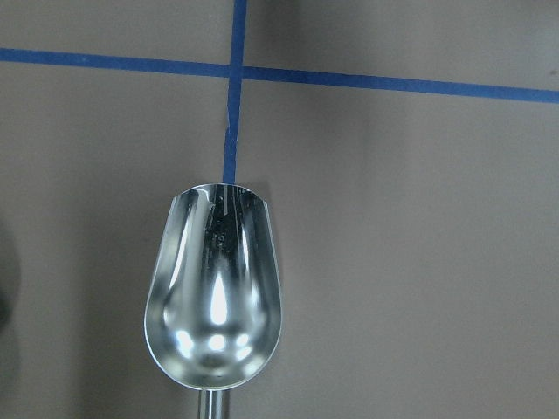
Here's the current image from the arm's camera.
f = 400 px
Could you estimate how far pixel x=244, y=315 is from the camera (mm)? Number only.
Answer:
295
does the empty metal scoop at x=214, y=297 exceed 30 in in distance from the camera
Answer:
No
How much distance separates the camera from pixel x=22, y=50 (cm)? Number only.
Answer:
31.2
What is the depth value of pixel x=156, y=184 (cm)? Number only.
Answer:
32.0
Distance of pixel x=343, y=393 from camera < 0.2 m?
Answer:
No
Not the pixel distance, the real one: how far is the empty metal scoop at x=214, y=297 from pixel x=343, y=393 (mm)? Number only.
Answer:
139
